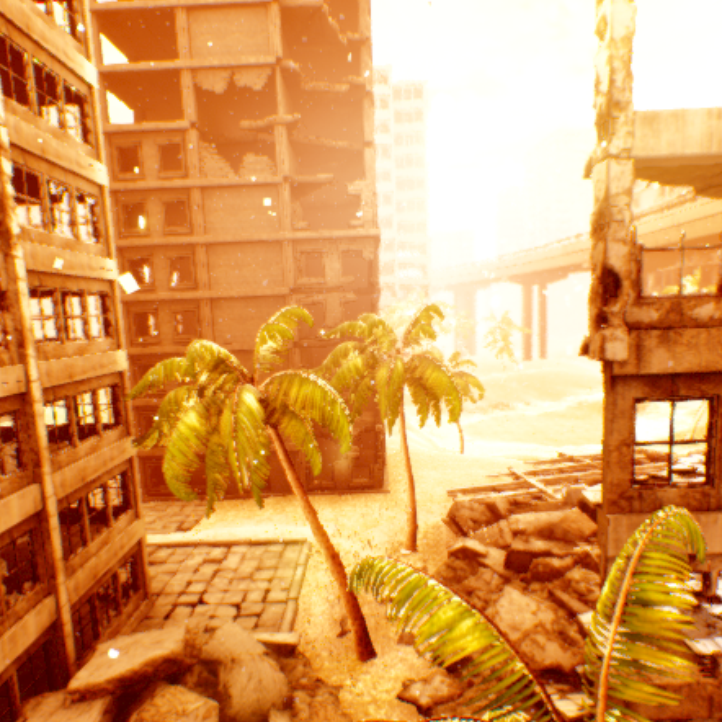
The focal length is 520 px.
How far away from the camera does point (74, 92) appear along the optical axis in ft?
53.8

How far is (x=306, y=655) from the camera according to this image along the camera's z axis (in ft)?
51.9

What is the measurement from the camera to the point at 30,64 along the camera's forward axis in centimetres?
1423

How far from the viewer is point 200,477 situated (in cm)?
3585

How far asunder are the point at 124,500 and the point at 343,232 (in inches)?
732

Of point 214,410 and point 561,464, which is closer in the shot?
point 214,410

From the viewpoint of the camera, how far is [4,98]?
42.0ft

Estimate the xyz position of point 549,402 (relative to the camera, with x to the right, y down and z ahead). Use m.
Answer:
(25.79, 5.87, 70.82)

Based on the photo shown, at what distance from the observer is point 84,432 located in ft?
59.7

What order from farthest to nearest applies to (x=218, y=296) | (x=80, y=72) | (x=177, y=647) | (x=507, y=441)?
(x=507, y=441) > (x=218, y=296) > (x=80, y=72) > (x=177, y=647)

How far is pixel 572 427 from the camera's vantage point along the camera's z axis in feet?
183

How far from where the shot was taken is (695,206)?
4435 centimetres

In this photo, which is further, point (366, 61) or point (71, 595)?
point (366, 61)

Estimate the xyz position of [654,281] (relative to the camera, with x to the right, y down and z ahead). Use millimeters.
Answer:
(43089, -11412, 77006)

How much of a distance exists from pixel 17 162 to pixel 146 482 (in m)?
23.2

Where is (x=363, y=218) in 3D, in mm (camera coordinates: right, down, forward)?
(158, -8113, 30563)

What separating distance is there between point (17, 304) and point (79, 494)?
18.5 feet

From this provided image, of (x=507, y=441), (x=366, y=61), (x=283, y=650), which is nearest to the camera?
(x=283, y=650)

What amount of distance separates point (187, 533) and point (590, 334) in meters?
23.7

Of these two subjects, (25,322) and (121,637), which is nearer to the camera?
(25,322)

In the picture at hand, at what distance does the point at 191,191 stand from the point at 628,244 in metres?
27.5

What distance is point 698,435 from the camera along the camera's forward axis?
48599 mm

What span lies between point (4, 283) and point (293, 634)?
501 inches
